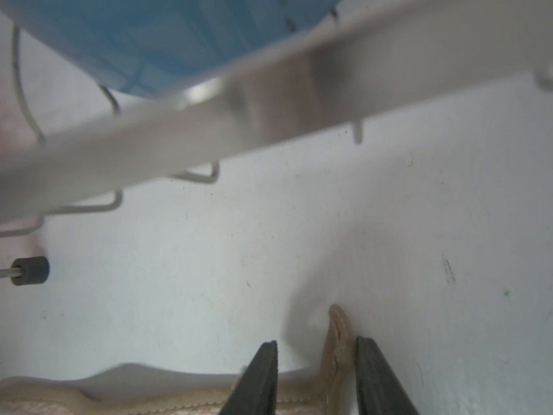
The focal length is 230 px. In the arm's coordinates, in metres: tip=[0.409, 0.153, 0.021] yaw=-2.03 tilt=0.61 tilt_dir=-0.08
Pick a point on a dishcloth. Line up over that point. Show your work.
Dishcloth: pixel (337, 334)
Going straight down, the gripper lands at: (297, 336)
Offset right in the picture ≈ 0.017 m
Offset up in the picture ≈ 0.003 m
Picture right, in the arm's axes = (cos(yaw), sin(yaw)) = (cos(-2.03), sin(-2.03)) = (-0.443, -0.896)
Picture up, in the arm's axes = (-sin(yaw), cos(yaw)) = (0.896, -0.443)
Move = offset right · picture right + offset up · picture up = 0.017 · (-0.443, -0.896) + 0.003 · (0.896, -0.443) = (-0.005, -0.017) m
Goal = tip + move = (0.409, 0.153) + (-0.005, -0.017) = (0.404, 0.136) m
Length of the move = √((-0.005)² + (-0.017)²) = 0.018 m
Already lined up (within 0.02 m)? 0.018 < 0.02, so yes
